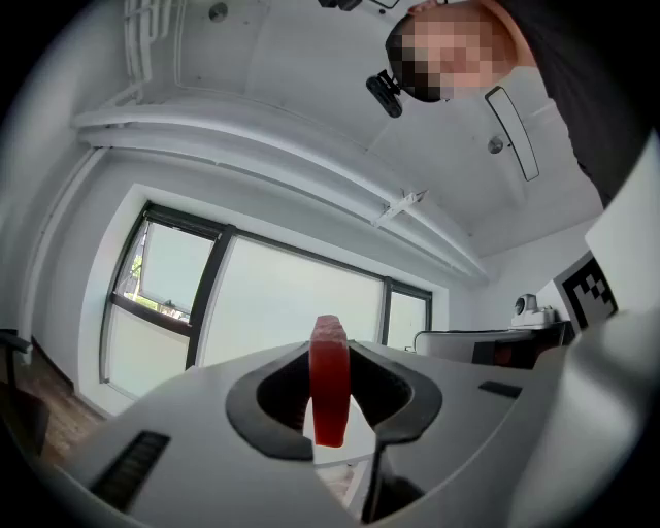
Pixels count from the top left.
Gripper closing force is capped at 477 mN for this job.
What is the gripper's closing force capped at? The gripper's closing force is capped at 477 mN.
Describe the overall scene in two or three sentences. A wide-angle view from a gripper shows its dark jaws pinching a small object inside a pale-walled room. Behind it are dark-framed windows and pipes running along the wall and ceiling. A person with a blurred face leans in at the top right, and a black-and-white patterned marker is visible on the right.
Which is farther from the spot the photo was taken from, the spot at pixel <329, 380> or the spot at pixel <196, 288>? spot at pixel <196, 288>
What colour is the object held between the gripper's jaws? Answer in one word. Red
